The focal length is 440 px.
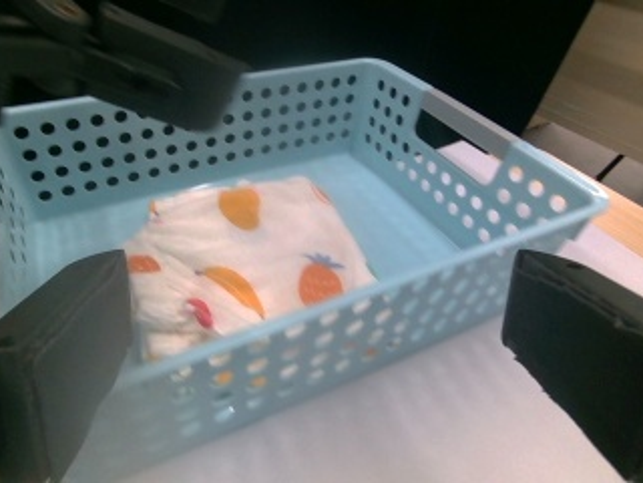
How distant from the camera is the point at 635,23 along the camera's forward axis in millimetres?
1154

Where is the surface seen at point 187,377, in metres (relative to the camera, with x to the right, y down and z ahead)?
(-0.047, 0.048, 0.150)

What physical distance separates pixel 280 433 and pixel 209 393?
0.057m

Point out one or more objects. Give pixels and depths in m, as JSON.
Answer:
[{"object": "cloth", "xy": [246, 250], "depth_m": 0.268}]

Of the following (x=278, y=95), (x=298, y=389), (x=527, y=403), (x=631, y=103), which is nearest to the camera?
(x=298, y=389)

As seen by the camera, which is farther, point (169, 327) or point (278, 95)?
point (278, 95)

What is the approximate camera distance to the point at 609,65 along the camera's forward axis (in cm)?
122.8

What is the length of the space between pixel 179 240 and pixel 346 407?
13.3 cm

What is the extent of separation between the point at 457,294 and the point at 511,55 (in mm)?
1056

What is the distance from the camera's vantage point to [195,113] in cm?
11.7

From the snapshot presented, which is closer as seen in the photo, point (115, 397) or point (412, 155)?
point (115, 397)

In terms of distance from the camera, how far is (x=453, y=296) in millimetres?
218

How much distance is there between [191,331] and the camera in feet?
0.701

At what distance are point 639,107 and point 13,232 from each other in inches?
56.59

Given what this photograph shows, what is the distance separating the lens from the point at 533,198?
0.845ft

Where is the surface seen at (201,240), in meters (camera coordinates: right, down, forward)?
(-0.073, -0.001, 0.262)

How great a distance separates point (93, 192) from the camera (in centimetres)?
29.5

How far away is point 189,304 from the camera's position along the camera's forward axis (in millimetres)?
218
